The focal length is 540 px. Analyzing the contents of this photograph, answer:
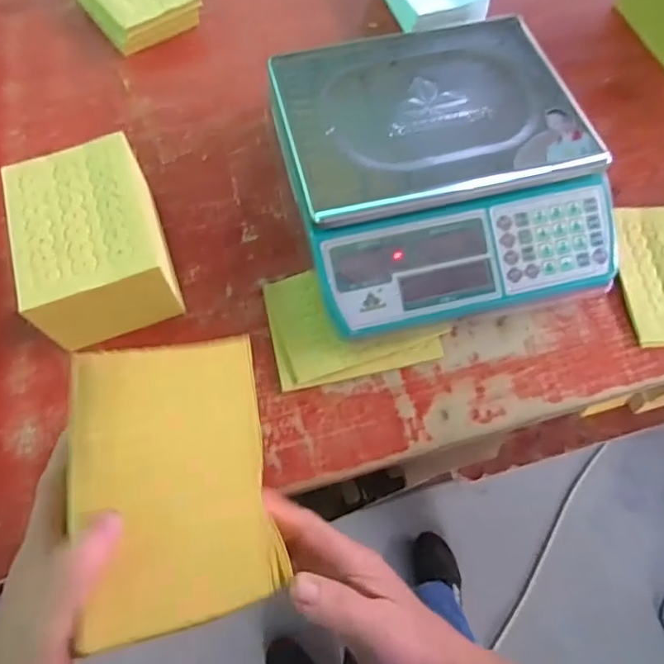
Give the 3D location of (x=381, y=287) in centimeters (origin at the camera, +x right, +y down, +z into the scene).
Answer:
(4.6, -4.3, 50.2)

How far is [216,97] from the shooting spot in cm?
66.0

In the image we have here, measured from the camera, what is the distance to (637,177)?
0.623m

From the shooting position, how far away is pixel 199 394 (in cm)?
35.5

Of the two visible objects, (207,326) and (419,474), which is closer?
(207,326)

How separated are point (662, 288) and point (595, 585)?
98.0 centimetres

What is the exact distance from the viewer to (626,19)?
0.702 meters

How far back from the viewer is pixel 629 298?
0.546 metres

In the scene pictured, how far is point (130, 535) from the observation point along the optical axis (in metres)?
0.317

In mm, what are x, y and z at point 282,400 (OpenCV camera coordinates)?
(-47, 62, 516)

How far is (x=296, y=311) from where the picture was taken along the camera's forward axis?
1.761ft

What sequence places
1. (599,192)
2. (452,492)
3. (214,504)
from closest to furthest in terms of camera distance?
(214,504), (599,192), (452,492)

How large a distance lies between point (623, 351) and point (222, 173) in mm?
471

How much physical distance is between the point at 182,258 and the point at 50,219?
13.9 centimetres

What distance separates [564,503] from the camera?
1.324 meters

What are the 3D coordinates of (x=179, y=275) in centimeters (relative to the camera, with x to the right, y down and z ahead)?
(-16.2, -6.2, 56.4)

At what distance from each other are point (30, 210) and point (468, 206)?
0.404m

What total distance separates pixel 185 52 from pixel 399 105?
1.142 ft

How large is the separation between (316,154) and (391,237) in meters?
0.108

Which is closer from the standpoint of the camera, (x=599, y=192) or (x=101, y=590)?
(x=101, y=590)

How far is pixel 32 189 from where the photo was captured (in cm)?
48.1

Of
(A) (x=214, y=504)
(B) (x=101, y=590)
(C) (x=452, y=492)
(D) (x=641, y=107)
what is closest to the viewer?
(B) (x=101, y=590)
